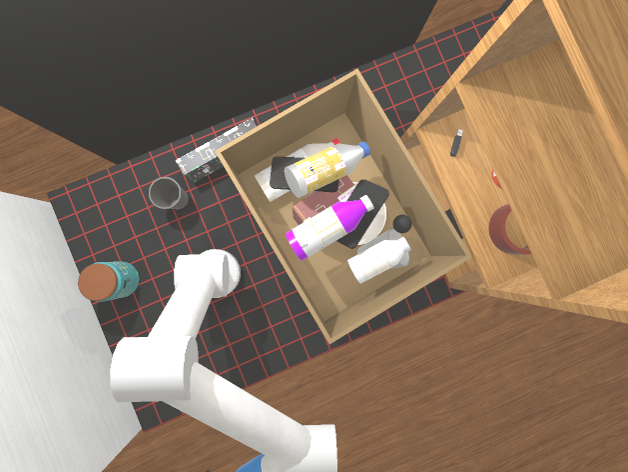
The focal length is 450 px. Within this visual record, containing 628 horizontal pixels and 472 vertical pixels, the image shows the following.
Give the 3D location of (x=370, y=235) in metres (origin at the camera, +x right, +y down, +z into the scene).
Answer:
(0.127, -0.001, 0.998)

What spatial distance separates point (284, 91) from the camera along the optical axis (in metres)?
1.588

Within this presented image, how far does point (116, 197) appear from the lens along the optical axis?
1010 millimetres

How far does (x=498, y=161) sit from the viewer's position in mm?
586

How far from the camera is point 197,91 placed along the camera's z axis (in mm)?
1311

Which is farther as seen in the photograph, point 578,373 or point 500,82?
point 578,373

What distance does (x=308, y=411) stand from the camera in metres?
1.901

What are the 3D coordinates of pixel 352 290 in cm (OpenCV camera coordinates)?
(8.8, 12.3, 101.1)

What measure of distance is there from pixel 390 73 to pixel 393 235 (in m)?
0.383

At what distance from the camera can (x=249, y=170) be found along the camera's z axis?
1.018m

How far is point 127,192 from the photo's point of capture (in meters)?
1.011

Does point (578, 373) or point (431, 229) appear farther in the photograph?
point (578, 373)

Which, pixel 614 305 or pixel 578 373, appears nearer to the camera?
pixel 614 305

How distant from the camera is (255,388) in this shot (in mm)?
1900

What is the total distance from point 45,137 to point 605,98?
2115 millimetres

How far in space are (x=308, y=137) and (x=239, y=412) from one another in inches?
24.77

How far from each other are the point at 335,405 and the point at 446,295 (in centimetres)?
108.3
